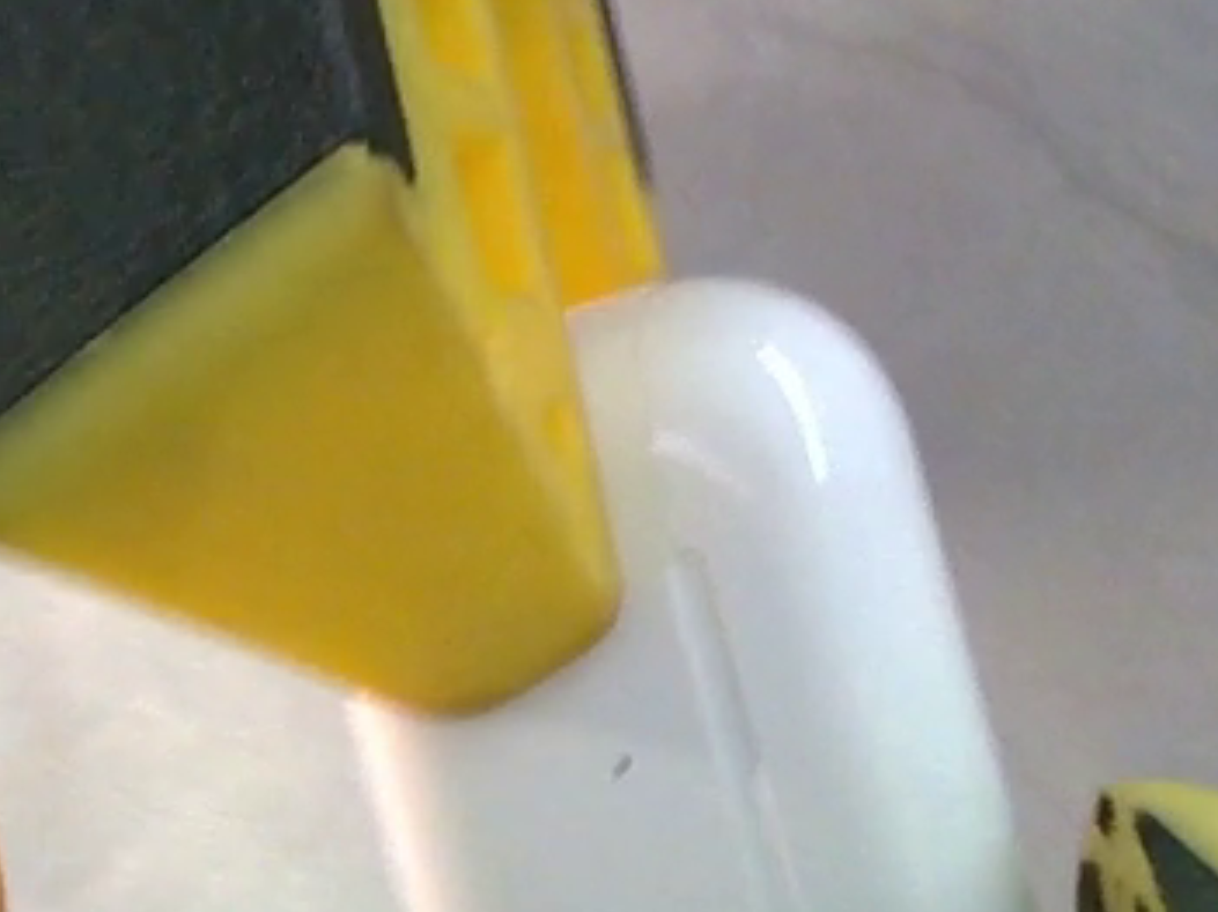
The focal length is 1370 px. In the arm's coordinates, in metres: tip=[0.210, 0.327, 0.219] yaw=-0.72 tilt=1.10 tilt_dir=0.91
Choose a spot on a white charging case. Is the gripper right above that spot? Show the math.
White charging case: at (716, 892)
Going straight down, the gripper lands at: (539, 858)
Gap right in the image ≈ 0.012 m
Gap up in the image ≈ -0.003 m
Image right, in the arm's axes = (cos(yaw), sin(yaw)) = (cos(-0.72), sin(-0.72)) = (0.752, -0.659)
Image up, in the arm's axes = (-sin(yaw), cos(yaw)) = (0.659, 0.752)
Move = gap right × image right + gap up × image up = 0.012 × (0.752, -0.659) + (-0.003) × (0.659, 0.752) = (0.007, -0.010) m
Target = tip + move = (0.210, 0.327) + (0.007, -0.010) = (0.217, 0.317) m
Distance to move = √(0.007² + (-0.010)²) = 0.012 m
Lined up (within 0.02 m)? 0.012 < 0.02, so yes
